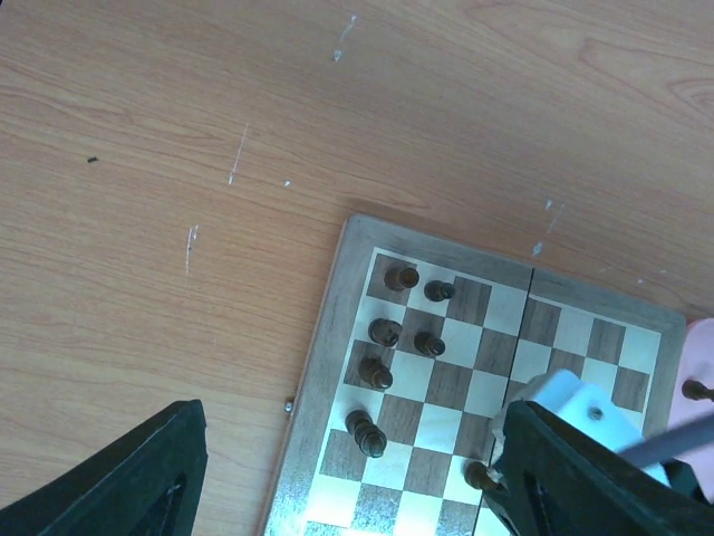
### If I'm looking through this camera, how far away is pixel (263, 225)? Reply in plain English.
Maybe 315 mm.

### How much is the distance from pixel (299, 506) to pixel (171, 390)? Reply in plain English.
They're about 116 mm apart.

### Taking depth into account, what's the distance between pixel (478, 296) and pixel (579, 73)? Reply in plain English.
I get 220 mm.

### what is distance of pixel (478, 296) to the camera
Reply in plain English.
Roughly 315 mm.

